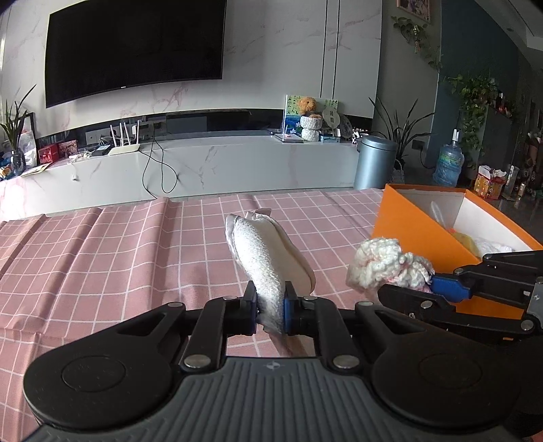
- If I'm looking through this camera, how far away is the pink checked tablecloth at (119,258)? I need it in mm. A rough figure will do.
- ~342 millimetres
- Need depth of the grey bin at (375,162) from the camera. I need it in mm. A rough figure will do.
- ~1485 millimetres
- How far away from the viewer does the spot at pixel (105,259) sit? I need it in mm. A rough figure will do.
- ~336 millimetres
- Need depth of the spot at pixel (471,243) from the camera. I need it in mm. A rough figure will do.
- ~281 millimetres
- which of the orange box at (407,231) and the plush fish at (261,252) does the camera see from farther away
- the orange box
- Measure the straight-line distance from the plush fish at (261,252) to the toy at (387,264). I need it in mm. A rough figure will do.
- ~81 millimetres
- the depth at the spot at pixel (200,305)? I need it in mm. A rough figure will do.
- ~284 millimetres
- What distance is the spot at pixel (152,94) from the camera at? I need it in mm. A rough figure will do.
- ~1332 millimetres
